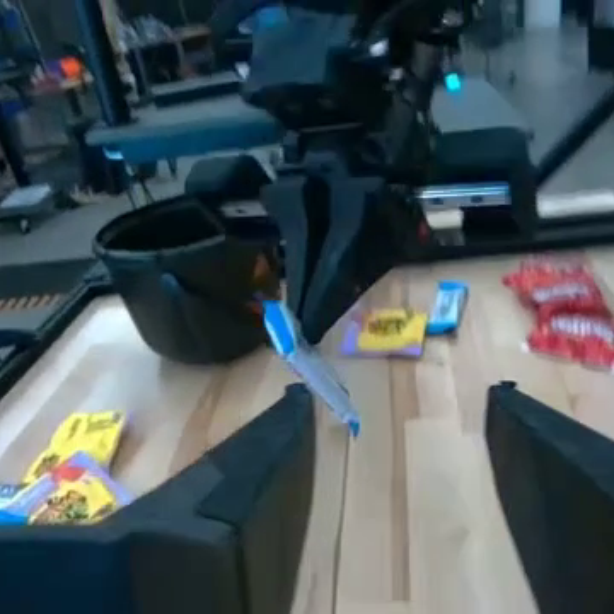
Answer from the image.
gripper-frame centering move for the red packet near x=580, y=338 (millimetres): right 193, down 136
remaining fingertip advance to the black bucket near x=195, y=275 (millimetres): 365
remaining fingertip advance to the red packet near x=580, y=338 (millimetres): 362
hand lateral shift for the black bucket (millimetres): left 148
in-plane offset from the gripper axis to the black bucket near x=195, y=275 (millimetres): left 148, down 78
